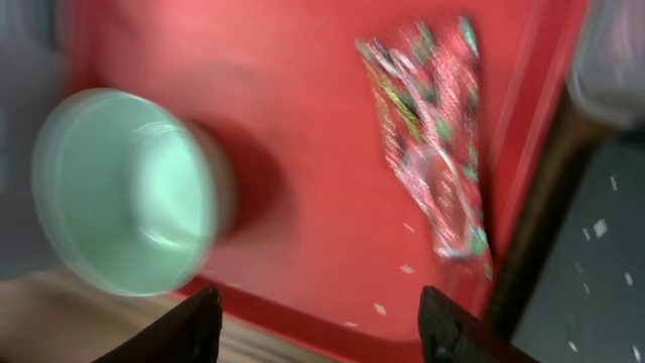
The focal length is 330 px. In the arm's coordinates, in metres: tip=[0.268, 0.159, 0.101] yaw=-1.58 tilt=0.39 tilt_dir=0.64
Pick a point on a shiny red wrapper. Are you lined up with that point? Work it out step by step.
Shiny red wrapper: pixel (433, 151)
Going straight down, the gripper lands at: (363, 218)
Error right in the image: about 0.038 m
Error up in the image: about 0.040 m
Image right, in the arm's axes = (cos(yaw), sin(yaw)) = (cos(-1.58), sin(-1.58)) = (-0.009, -1.000)
Image up, in the arm's axes = (-sin(yaw), cos(yaw)) = (1.000, -0.009)
Move = error right * image right + error up * image up = 0.038 * (-0.009, -1.000) + 0.040 * (1.000, -0.009) = (0.040, -0.038) m
Goal = tip + move = (0.268, 0.159) + (0.040, -0.038) = (0.308, 0.121) m
Distance to move = sqrt(0.040^2 + (-0.038)^2) = 0.055 m
Lined up (within 0.02 m)? 0.055 >= 0.02, so no
